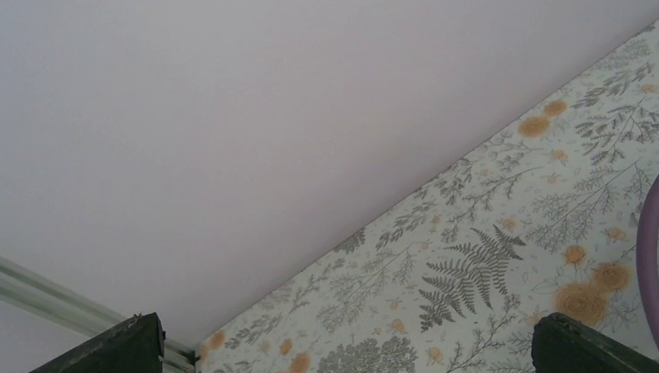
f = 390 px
what is distance of pixel (493, 5) to the camera
Use cm. Tell me briefly. -> Pixel (493, 5) appears at a camera distance of 47.5 centimeters.
At what distance from the camera does pixel (418, 225) appear? Use cm. Tell me briefly. -> The depth of pixel (418, 225) is 54.4 centimeters.
How far back from the lens is pixel (66, 238)? Use cm. Tell me briefly. -> The estimated depth of pixel (66, 238) from the camera is 48.2 centimeters.
What distance is pixel (319, 80) from the camera at? Use cm. Tell me briefly. -> The estimated depth of pixel (319, 80) from the camera is 46.6 centimeters.
